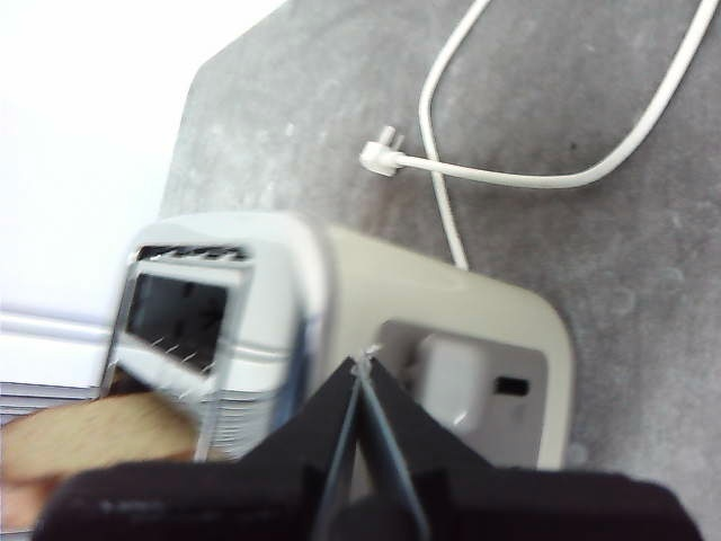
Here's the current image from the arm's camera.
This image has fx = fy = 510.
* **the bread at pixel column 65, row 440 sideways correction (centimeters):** 12.7 to the left
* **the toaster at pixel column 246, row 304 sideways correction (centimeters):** 4.7 to the left
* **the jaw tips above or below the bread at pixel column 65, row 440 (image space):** above
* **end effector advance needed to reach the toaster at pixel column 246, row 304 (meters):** 0.062
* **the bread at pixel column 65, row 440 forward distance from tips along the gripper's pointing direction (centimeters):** 5.9
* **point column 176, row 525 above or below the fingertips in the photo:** below
